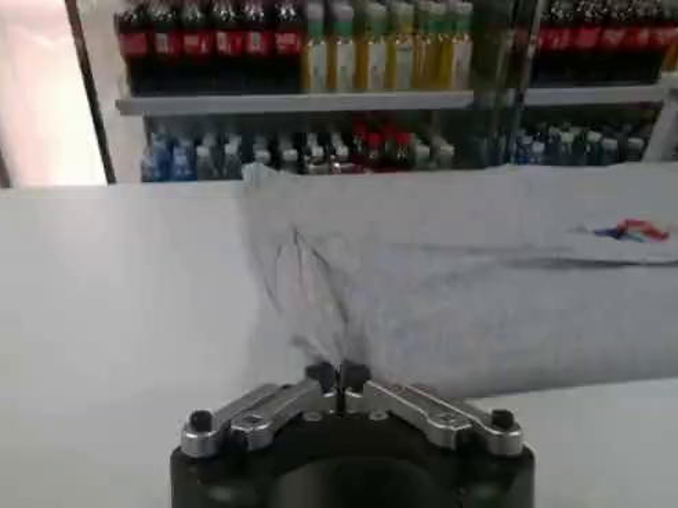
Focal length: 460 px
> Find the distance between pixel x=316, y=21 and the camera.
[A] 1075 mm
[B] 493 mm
[A]
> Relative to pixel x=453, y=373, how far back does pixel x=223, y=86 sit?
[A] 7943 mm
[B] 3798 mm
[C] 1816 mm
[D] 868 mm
[D]
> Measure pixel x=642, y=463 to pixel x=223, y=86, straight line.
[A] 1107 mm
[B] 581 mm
[A]
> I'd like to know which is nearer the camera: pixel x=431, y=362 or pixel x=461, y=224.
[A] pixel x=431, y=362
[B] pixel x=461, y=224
[A]
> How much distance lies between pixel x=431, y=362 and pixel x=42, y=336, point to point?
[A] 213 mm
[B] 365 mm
[A]
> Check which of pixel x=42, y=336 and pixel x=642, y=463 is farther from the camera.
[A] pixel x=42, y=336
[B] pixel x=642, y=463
[A]
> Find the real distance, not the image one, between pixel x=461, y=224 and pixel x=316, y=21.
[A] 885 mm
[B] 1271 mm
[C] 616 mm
[A]
